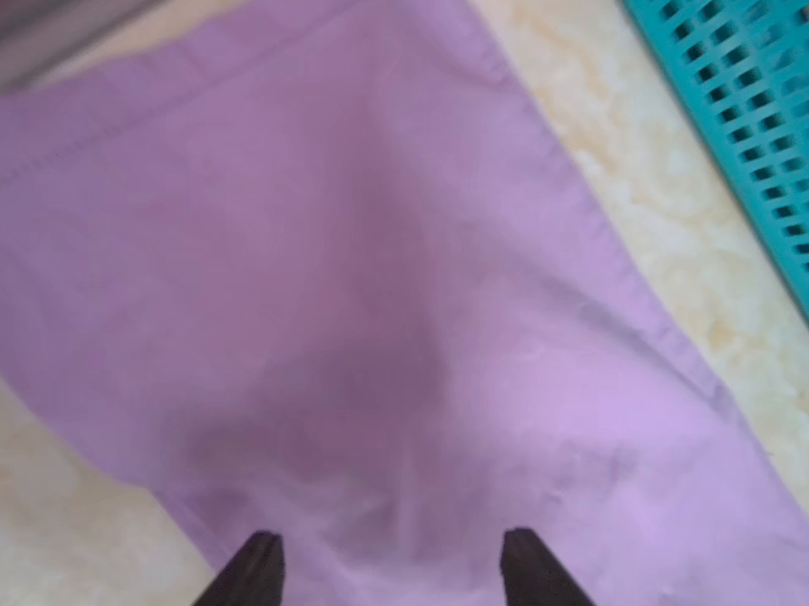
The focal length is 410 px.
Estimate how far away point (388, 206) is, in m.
0.144
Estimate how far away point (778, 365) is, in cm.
21.5
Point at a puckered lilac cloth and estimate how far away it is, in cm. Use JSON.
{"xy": [274, 250], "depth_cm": 12.9}
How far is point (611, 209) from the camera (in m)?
0.185
